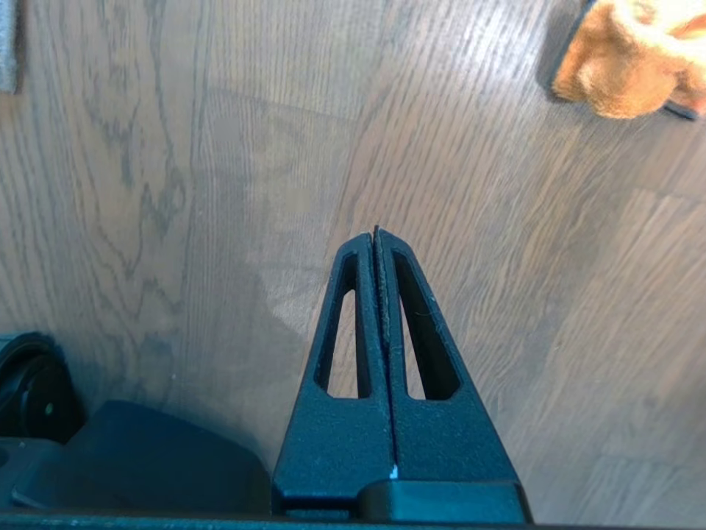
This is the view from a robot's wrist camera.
Prompt: Is pixel (166, 40) more remote from the camera than pixel (128, 285)?
a. No
b. Yes
Response: a

Prompt: Pixel (155, 37) — depth?
a. 35.9 cm
b. 77.9 cm
c. 7.6 cm
d. 16.6 cm
Response: a

Prompt: Give me the depth of pixel (110, 232).
a. 18.3 cm
b. 28.0 cm
c. 66.0 cm
d. 43.0 cm
Response: d

